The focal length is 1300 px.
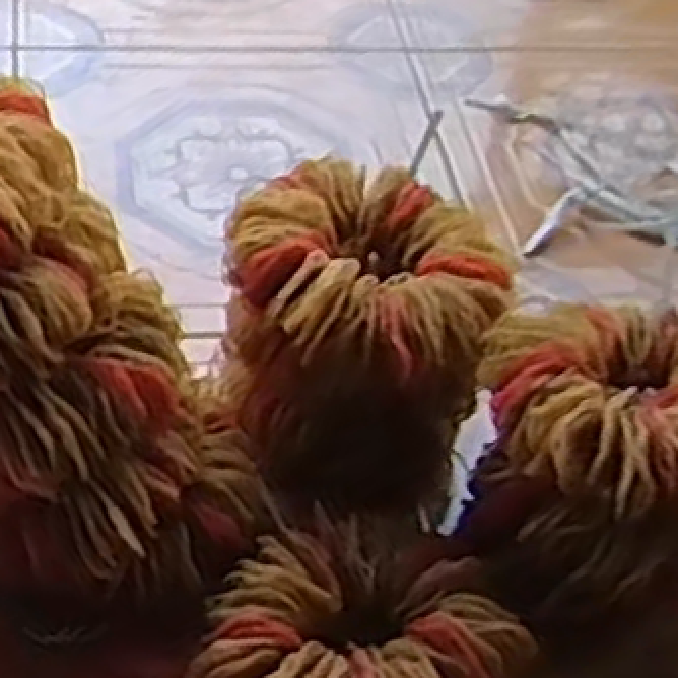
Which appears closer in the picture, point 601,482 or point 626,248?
point 601,482

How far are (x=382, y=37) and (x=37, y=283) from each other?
0.704 metres

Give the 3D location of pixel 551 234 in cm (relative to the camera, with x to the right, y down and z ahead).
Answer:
(18.2, -9.0, 113.1)

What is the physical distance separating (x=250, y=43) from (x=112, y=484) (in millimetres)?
683

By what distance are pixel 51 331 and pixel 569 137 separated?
67.2 centimetres

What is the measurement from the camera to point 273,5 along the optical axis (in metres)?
1.348

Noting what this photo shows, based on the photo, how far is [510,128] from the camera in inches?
47.69

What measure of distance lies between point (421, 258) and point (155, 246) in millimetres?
316

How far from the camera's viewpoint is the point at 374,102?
1.230m

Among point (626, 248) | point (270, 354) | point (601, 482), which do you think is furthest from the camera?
point (626, 248)

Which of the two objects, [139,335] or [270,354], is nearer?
[139,335]

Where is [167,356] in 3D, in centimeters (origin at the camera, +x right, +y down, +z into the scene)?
(-10.3, 1.0, 77.2)

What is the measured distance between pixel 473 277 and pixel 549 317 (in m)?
0.053

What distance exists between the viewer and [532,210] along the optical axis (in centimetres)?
115.3

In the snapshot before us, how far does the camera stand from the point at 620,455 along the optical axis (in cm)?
74.3

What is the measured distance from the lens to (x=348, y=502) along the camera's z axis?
91.6 cm

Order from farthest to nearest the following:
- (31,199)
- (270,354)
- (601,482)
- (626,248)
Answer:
(626,248)
(270,354)
(601,482)
(31,199)

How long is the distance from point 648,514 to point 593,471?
0.125 feet

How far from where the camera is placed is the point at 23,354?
0.689 m

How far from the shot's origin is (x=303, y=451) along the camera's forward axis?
0.896 metres

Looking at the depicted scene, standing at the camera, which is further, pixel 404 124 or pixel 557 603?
pixel 404 124

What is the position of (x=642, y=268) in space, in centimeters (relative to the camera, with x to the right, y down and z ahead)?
(25.2, -5.9, 110.5)

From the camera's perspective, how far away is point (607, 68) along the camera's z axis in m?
1.547
